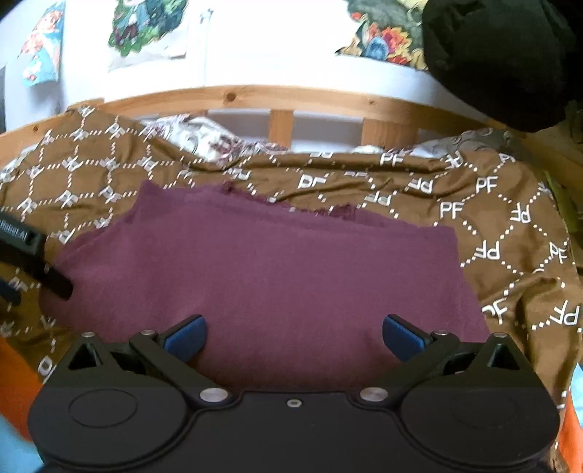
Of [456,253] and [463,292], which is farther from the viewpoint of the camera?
[456,253]

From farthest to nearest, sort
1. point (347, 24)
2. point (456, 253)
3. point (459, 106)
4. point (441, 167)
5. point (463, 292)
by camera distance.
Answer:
1. point (459, 106)
2. point (347, 24)
3. point (441, 167)
4. point (456, 253)
5. point (463, 292)

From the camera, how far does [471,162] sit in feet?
1.01

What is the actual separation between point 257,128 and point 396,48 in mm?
370

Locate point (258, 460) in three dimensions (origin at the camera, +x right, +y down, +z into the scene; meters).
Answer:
(-0.006, 0.036, 0.037)

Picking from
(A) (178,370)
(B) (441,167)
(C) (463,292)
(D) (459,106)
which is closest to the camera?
(A) (178,370)

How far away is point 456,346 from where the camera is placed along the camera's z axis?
0.249 feet

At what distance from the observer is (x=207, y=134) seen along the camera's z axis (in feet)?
1.64

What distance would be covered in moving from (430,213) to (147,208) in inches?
14.00

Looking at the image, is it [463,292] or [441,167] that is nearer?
[463,292]

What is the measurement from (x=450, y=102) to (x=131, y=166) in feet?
2.24

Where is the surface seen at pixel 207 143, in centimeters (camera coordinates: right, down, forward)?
(-17.4, -21.4, 49.1)

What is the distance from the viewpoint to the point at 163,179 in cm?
40.2

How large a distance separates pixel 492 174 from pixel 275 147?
393mm

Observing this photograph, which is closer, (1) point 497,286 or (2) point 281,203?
(1) point 497,286

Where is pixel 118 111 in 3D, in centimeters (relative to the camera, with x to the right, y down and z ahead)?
(-43.0, -34.2, 49.5)

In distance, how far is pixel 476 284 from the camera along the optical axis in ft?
0.74

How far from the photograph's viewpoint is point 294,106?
0.49 m

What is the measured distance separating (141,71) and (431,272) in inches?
29.81

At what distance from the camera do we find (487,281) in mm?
225

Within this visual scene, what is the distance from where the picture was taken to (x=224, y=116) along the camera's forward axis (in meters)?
0.52

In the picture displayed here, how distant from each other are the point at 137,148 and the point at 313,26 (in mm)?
449

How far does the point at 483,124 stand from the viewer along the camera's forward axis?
45.6cm
